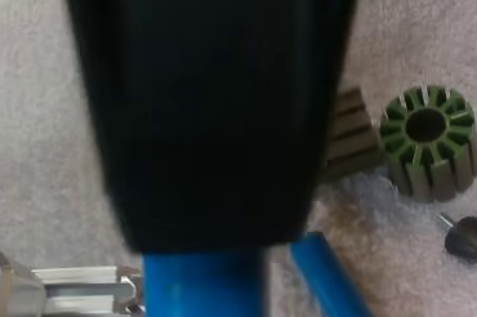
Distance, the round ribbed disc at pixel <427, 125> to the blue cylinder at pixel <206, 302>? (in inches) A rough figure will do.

11

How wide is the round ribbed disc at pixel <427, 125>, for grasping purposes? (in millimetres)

38

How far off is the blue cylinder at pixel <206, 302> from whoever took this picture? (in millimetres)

91

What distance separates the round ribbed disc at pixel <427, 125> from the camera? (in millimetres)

347

